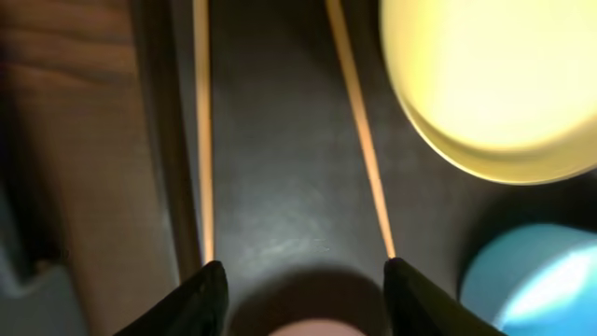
Depth reading at the point at 118,196? In cm, please. Number only. Answer: 16.6
Could you estimate how far the point at 256,83 is from the camera? In cm, please. Number only. Answer: 15.5
the point at 566,221 further from lens than the point at 233,169
Return a boolean. Answer: true
Next, the distance between the point at 233,169 and the point at 260,200. In cm, please. Number only. Answer: 2.4
please estimate depth for the point at 292,175
In cm, please. Number only. Answer: 17.2
What's the distance between the point at 459,21 and the point at 256,83? In cm, please. Number only. Answer: 11.0
